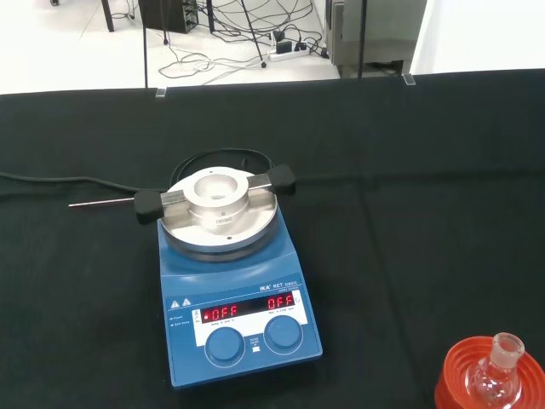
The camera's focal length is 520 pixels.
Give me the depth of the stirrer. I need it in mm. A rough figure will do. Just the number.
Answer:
578
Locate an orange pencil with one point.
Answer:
not visible
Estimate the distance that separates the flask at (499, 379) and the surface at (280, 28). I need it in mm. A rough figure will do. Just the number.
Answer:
2946
